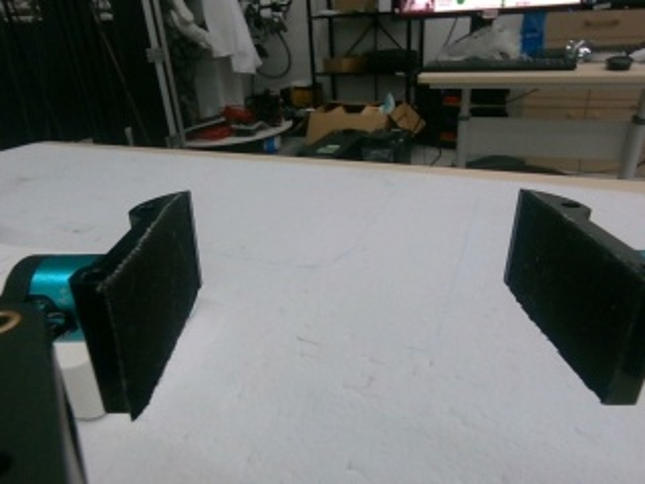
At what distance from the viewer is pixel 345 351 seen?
0.698 feet

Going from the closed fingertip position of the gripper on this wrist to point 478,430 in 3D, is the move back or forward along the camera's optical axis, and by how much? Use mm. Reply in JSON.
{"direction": "forward", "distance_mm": 57}

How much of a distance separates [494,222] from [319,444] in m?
0.225

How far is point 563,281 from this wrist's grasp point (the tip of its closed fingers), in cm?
4.7

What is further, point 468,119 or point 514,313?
point 468,119

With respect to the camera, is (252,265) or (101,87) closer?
(252,265)

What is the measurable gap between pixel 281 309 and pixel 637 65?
1.409 metres

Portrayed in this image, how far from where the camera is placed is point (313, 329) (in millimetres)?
230

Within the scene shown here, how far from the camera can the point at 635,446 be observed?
16.0 centimetres

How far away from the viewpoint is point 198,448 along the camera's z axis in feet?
0.554

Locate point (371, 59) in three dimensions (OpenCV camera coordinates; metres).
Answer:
(0.339, -1.255, 3.008)

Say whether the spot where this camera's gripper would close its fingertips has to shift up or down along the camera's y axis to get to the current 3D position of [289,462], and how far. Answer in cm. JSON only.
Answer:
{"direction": "down", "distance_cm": 7.5}

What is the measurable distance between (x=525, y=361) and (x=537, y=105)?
88.01 inches

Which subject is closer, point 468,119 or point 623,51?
point 623,51

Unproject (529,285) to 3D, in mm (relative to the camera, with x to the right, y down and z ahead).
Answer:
(50, 10, 105)

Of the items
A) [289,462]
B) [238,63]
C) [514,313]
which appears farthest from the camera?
[238,63]

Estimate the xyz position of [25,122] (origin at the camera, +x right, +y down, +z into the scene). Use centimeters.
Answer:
(-114.9, -46.4, 166.8)

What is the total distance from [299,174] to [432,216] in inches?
6.47

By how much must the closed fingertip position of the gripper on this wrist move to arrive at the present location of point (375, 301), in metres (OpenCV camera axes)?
(0.022, 0.027, 0.136)

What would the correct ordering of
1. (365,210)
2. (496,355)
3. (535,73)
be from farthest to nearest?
(535,73), (365,210), (496,355)

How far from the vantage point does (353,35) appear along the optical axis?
319.6 cm

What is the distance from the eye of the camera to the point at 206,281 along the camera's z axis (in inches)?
10.94

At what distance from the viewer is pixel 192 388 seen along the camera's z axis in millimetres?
197

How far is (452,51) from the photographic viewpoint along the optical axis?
1529 mm

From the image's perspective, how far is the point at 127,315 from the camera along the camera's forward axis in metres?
0.074

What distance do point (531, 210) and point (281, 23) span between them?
3368 mm

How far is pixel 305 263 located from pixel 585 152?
5.584ft
